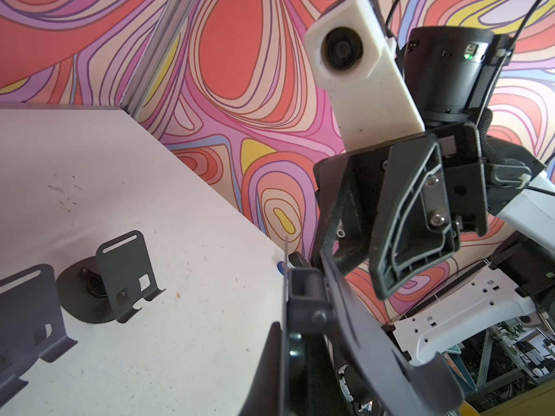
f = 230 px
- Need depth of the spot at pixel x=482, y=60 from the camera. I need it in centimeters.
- The camera is 16.5 cm from the spot at pixel x=482, y=60.
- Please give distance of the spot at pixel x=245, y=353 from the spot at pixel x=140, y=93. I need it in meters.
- Close to 0.646 m.
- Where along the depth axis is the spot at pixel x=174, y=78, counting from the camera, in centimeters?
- Maybe 61.9 cm.
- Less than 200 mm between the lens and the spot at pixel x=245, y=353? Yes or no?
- no
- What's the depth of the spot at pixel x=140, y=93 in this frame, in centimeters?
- Its depth is about 62.7 cm.
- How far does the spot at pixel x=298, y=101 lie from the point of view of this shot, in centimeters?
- 58.3 cm or so.
